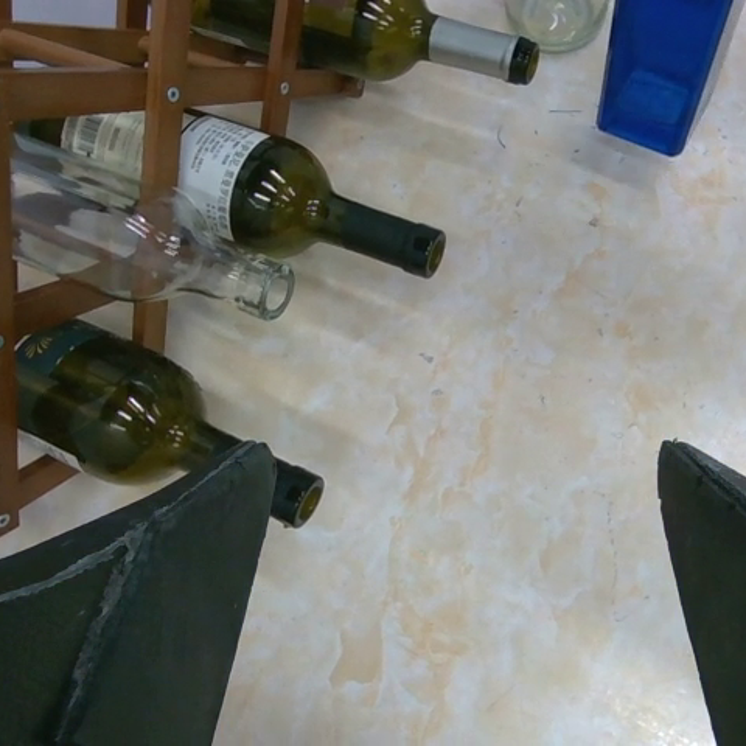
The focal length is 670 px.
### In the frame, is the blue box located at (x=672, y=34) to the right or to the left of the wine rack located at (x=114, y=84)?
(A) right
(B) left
A

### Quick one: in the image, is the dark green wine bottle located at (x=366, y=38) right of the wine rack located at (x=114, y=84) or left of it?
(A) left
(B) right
B

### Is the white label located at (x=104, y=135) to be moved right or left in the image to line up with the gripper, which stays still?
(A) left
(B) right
B

